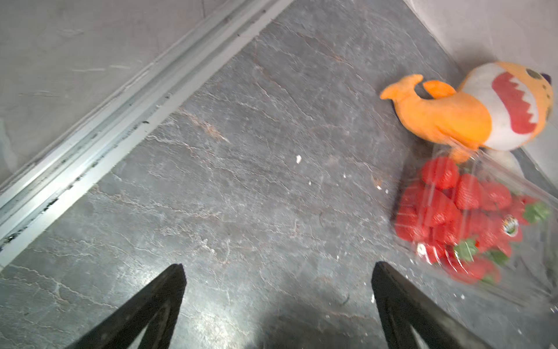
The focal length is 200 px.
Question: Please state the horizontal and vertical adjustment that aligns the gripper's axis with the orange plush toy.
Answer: 28.2 centimeters right; 3.1 centimeters up

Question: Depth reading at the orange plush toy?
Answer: 25.3 centimeters

